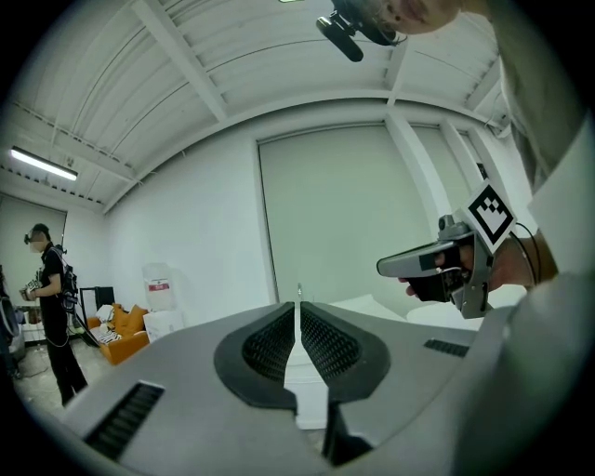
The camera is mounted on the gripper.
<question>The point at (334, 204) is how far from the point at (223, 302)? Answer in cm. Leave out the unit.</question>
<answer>133.7</answer>
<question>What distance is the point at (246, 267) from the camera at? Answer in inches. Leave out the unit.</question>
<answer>43.7</answer>
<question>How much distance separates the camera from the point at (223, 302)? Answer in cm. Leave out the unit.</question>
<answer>109.9</answer>
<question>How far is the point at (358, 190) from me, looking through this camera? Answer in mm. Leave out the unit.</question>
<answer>1234</answer>
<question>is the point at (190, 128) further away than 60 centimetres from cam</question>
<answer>yes</answer>
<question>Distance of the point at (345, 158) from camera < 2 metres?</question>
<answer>yes</answer>
